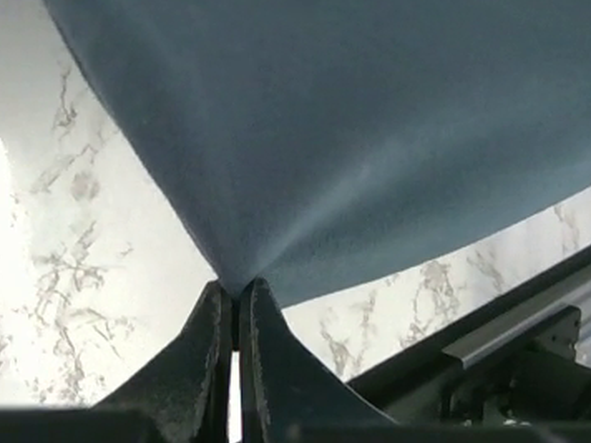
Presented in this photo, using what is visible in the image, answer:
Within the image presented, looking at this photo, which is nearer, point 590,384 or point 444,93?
point 444,93

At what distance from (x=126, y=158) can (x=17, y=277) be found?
68 millimetres

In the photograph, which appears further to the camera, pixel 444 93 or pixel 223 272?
pixel 444 93

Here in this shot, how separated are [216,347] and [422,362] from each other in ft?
1.348

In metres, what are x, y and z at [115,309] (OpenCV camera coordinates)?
(-0.083, 0.040, 0.295)

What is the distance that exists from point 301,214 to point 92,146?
141mm

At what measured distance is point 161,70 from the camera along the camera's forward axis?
18.5cm

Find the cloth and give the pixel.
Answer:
(334, 58)

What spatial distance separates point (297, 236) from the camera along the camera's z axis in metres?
0.159

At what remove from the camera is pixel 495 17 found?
255 mm

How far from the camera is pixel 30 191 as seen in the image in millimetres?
254

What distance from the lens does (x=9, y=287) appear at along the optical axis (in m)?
0.258

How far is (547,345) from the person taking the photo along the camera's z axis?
1.899 feet

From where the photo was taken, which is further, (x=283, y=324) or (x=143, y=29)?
(x=143, y=29)

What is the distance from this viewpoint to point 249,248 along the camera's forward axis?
0.480ft

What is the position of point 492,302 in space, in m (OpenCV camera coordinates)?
(0.155, 0.064, 0.530)

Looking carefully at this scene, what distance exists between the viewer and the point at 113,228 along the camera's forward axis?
284mm

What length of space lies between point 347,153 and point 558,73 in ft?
0.335
